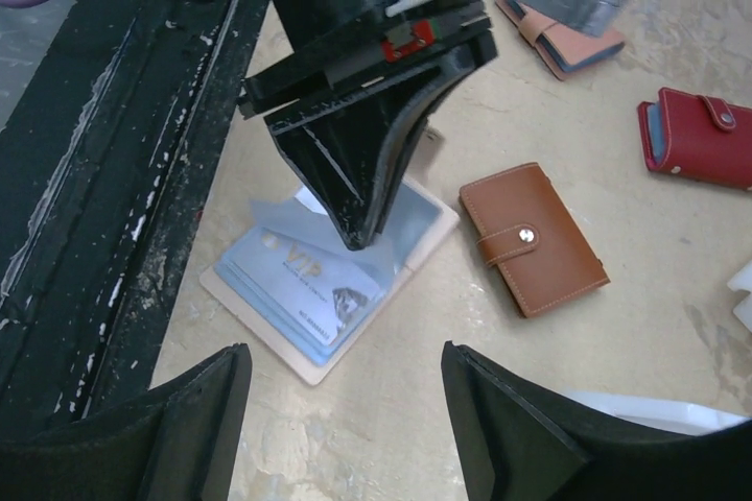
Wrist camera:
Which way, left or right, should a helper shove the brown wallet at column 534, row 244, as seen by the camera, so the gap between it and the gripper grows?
right

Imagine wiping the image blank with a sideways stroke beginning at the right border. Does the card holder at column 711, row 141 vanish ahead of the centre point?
yes

